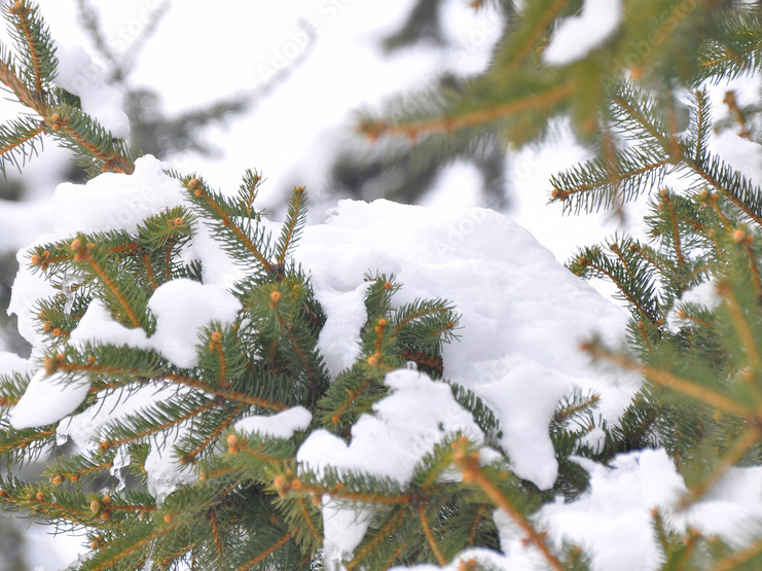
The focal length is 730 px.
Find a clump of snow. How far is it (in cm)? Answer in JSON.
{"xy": [487, 306], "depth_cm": 47.2}
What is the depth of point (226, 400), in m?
0.374
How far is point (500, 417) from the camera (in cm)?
37.5
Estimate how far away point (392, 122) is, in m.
0.225
